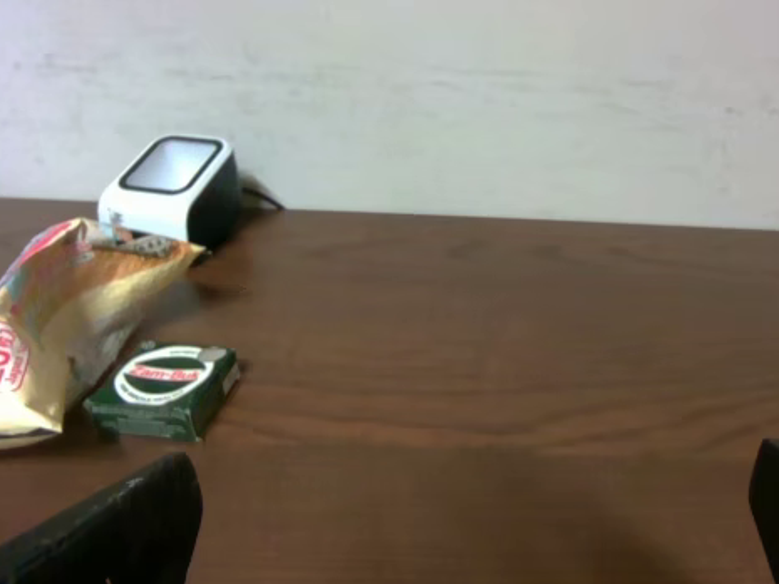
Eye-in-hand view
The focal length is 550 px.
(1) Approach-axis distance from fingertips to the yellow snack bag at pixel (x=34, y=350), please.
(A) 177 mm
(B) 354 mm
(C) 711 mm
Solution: A
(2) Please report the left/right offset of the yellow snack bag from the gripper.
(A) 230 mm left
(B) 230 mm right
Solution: A
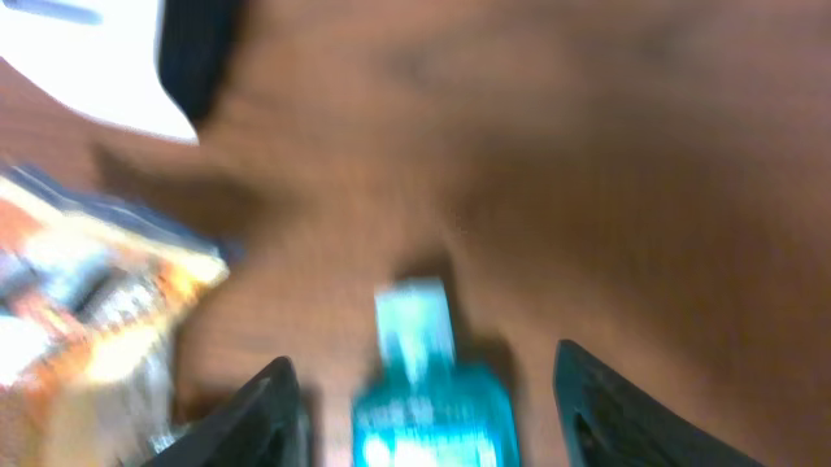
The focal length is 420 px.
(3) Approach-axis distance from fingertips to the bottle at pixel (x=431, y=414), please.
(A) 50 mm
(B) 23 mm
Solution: A
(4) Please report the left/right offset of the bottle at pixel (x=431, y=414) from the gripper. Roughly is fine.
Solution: 8 mm right
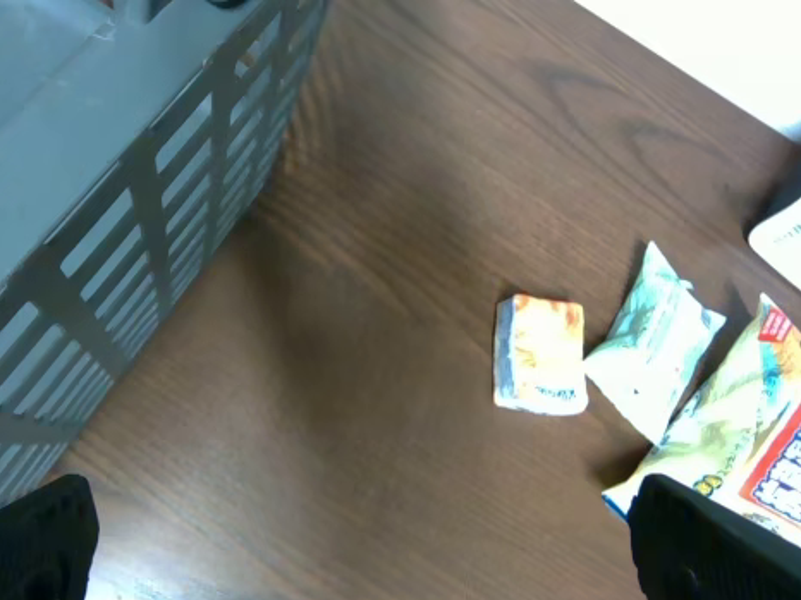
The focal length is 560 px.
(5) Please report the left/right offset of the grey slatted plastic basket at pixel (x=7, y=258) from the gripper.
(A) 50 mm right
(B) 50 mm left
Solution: B
